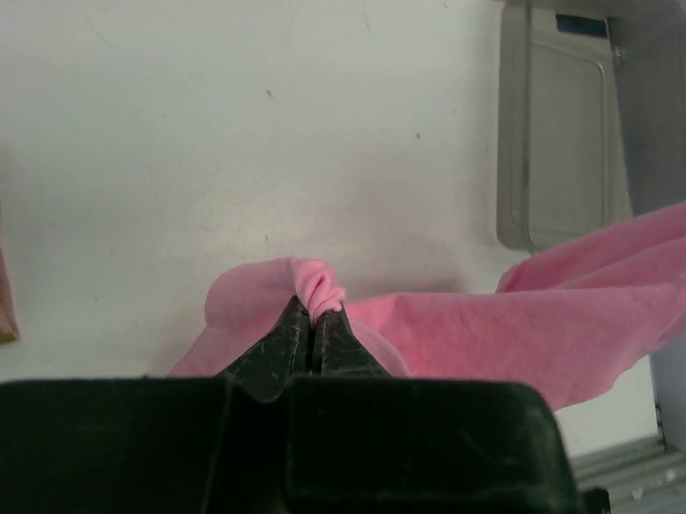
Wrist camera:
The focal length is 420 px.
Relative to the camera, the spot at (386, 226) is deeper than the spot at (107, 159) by 9.7 centimetres.
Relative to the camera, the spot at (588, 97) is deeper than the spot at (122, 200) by 22.5 centimetres.
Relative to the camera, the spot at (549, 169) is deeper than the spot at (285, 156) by 12.8 centimetres.
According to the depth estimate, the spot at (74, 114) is 44.7 centimetres from the camera.
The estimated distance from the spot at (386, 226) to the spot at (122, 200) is 31.4 centimetres.
